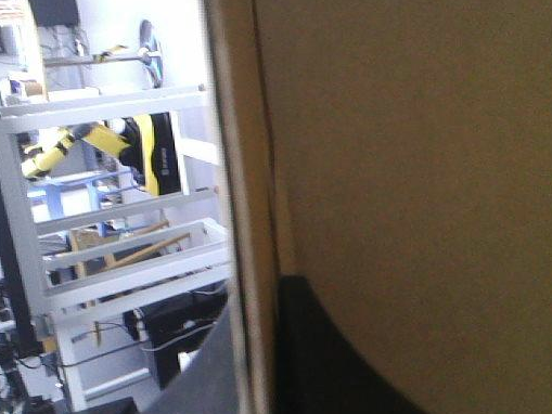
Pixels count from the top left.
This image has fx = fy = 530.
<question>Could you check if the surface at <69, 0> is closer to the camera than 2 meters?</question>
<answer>No</answer>
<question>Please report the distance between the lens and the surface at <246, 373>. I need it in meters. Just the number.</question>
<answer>0.08</answer>
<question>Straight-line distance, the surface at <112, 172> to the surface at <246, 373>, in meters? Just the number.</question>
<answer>4.56</answer>
